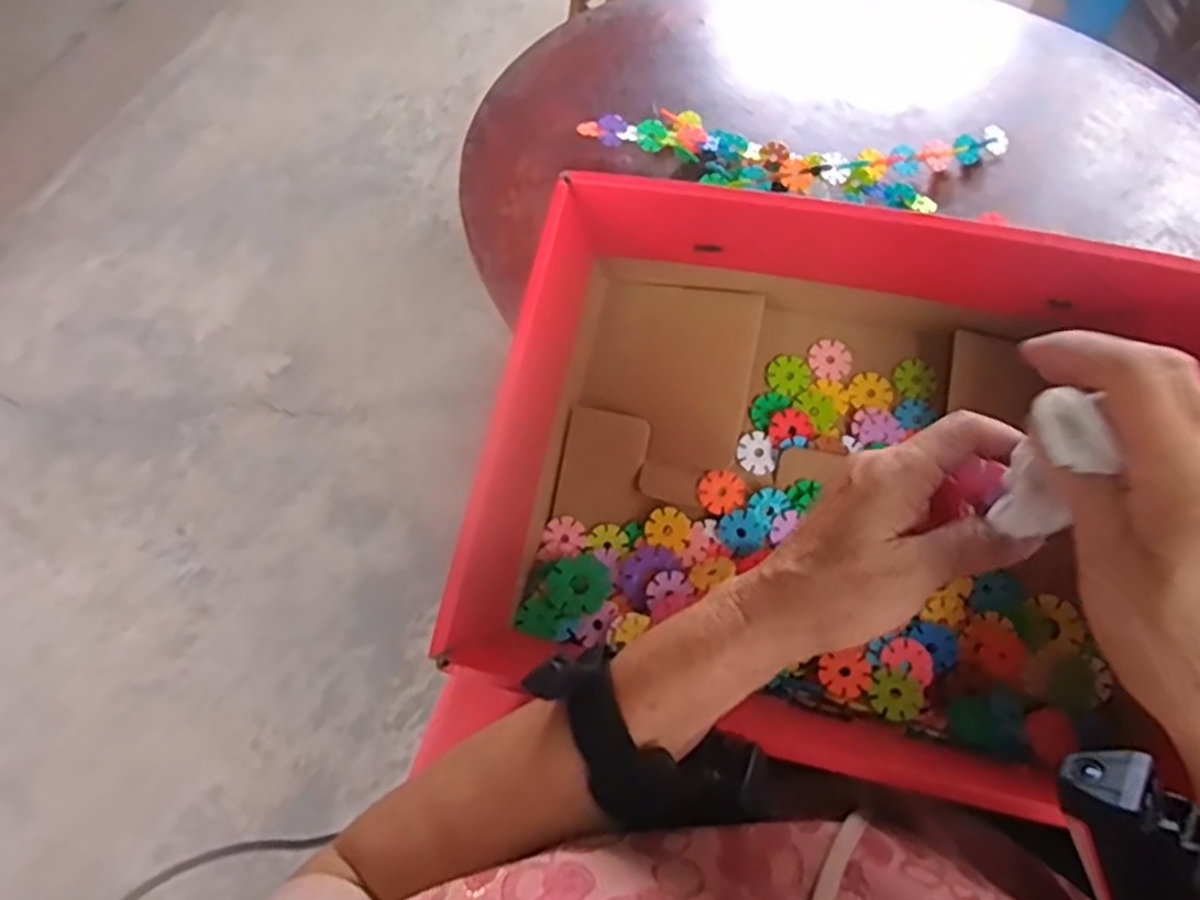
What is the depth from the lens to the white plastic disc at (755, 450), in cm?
55.5
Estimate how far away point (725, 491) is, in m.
0.546
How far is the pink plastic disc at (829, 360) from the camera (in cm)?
59.6
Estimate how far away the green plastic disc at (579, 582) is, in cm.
53.3
